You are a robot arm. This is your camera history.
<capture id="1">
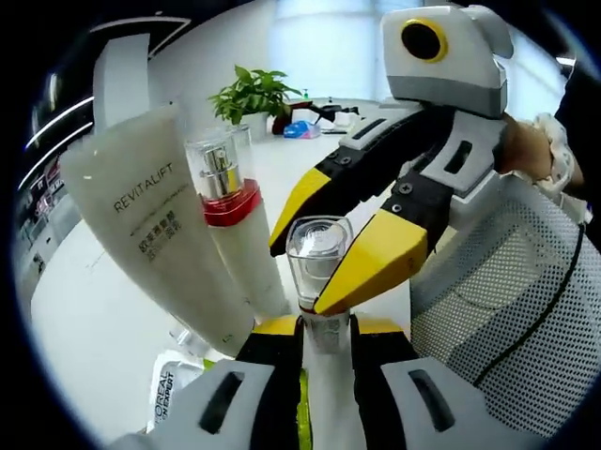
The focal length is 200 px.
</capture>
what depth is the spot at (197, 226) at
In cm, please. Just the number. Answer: 7.9
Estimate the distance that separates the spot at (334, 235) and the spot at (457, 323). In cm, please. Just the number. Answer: 15.9
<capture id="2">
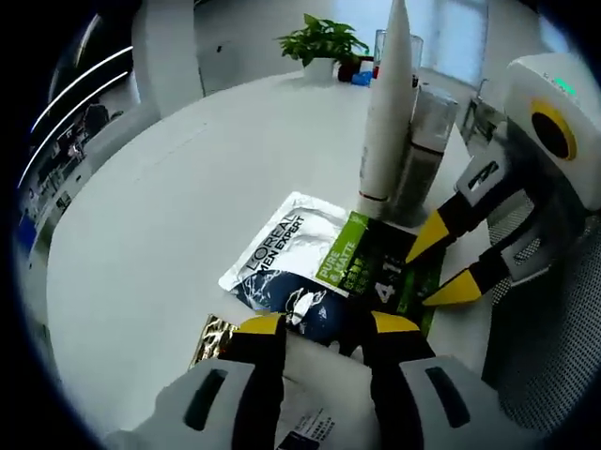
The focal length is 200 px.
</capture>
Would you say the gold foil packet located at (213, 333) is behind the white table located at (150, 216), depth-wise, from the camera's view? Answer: no
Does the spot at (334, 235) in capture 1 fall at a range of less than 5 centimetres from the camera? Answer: no
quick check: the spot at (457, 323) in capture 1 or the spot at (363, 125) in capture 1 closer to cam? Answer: spot at (363, 125) in capture 1
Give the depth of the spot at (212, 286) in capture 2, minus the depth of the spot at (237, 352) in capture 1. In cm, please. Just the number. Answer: 2.7
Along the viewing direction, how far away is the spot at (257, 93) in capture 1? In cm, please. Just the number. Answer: 64.4
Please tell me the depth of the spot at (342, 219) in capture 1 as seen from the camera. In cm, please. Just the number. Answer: 9.2
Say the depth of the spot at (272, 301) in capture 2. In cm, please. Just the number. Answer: 13.2
